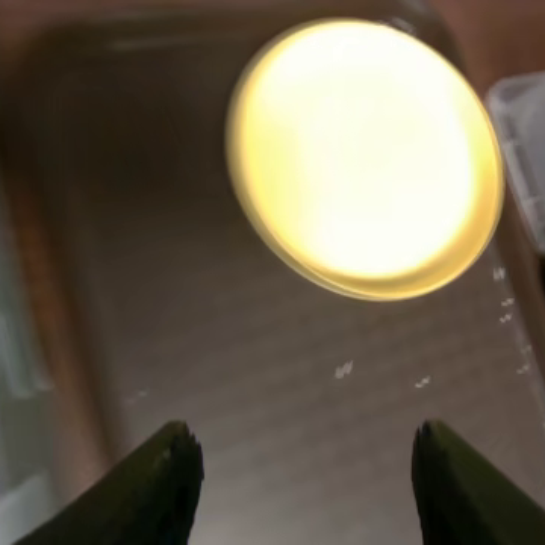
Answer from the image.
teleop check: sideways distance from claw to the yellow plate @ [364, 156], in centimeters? Approximately 4.4 cm to the right.
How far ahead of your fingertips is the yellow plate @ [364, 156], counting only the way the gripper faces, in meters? 0.259 m forward.
